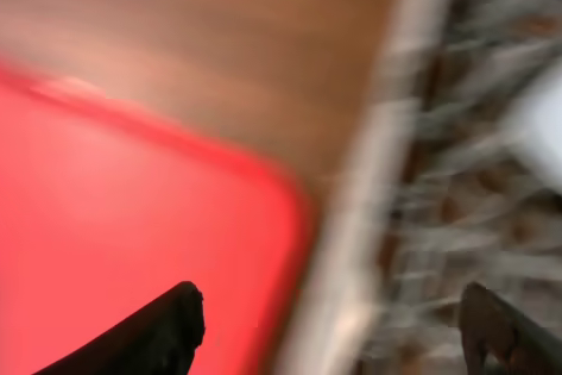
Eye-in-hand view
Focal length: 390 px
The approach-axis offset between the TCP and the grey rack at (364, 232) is 0.139 m.
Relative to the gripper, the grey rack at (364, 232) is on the right.
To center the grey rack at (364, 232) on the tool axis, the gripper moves 0.022 m to the right and 0.078 m down.
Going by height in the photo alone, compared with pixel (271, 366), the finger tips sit higher.
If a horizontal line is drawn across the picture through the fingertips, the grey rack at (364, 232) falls above it.
